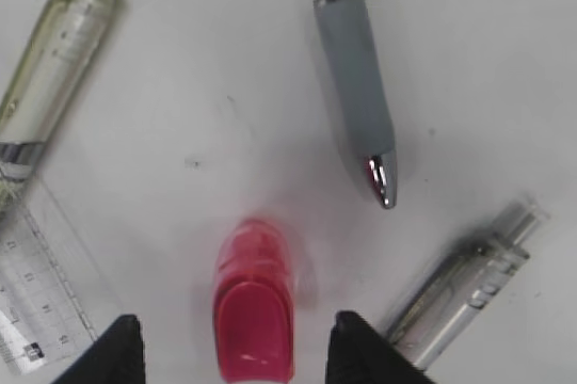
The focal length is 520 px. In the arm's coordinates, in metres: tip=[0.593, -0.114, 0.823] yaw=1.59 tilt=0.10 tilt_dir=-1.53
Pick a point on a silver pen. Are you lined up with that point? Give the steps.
Silver pen: pixel (460, 283)
Spot straight below the gripper: (232, 325)
Offset right in the image ≈ 0.060 m
Offset up in the image ≈ -0.002 m
Image right, in the arm's axes = (cos(yaw), sin(yaw)) = (cos(1.59), sin(1.59)) = (-0.019, 1.000)
Image up, in the arm's axes = (-sin(yaw), cos(yaw)) = (-1.000, -0.019)
Move = offset right × image right + offset up × image up = 0.060 × (-0.019, 1.000) + (-0.002) × (-1.000, -0.019) = (0.001, 0.060) m
New position = tip + move = (0.593, -0.114) + (0.001, 0.060) = (0.594, -0.054) m
Distance to move = √(0.001² + 0.060²) = 0.060 m
Lined up (within 0.02 m)? 0.060 ≥ 0.02, so no
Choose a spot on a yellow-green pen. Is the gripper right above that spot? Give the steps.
Yellow-green pen: pixel (45, 79)
Spot straight below the gripper: (232, 325)
Offset right in the image ≈ -0.050 m
Offset up in the image ≈ 0.050 m
Image right, in the arm's axes = (cos(yaw), sin(yaw)) = (cos(1.59), sin(1.59)) = (-0.019, 1.000)
Image up, in the arm's axes = (-sin(yaw), cos(yaw)) = (-1.000, -0.019)
Move = offset right × image right + offset up × image up = -0.050 × (-0.019, 1.000) + 0.050 × (-1.000, -0.019) = (-0.049, -0.051) m
New position = tip + move = (0.593, -0.114) + (-0.049, -0.051) = (0.544, -0.165) m
Distance to move = √((-0.049)² + (-0.051)²) = 0.071 m
Lined up (within 0.02 m)? 0.071 ≥ 0.02, so no
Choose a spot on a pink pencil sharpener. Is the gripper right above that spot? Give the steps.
Pink pencil sharpener: pixel (256, 304)
Spot straight below the gripper: (232, 325)
Offset right in the image ≈ 0.005 m
Offset up in the image ≈ 0.006 m
Image right, in the arm's axes = (cos(yaw), sin(yaw)) = (cos(1.59), sin(1.59)) = (-0.019, 1.000)
Image up, in the arm's axes = (-sin(yaw), cos(yaw)) = (-1.000, -0.019)
Move = offset right × image right + offset up × image up = 0.005 × (-0.019, 1.000) + 0.006 × (-1.000, -0.019) = (-0.006, 0.005) m
New position = tip + move = (0.593, -0.114) + (-0.006, 0.005) = (0.587, -0.109) m
Distance to move = √((-0.006)² + 0.005²) = 0.008 m
Lined up (within 0.02 m)? 0.008 < 0.02, so yes
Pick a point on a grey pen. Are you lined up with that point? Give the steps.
Grey pen: pixel (358, 79)
Spot straight below the gripper: (232, 325)
Offset right in the image ≈ 0.028 m
Offset up in the image ≈ 0.051 m
Image right, in the arm's axes = (cos(yaw), sin(yaw)) = (cos(1.59), sin(1.59)) = (-0.019, 1.000)
Image up, in the arm's axes = (-sin(yaw), cos(yaw)) = (-1.000, -0.019)
Move = offset right × image right + offset up × image up = 0.028 × (-0.019, 1.000) + 0.051 × (-1.000, -0.019) = (-0.052, 0.027) m
New position = tip + move = (0.593, -0.114) + (-0.052, 0.027) = (0.541, -0.087) m
Distance to move = √((-0.052)² + 0.027²) = 0.059 m
Lined up (within 0.02 m)? 0.059 ≥ 0.02, so no
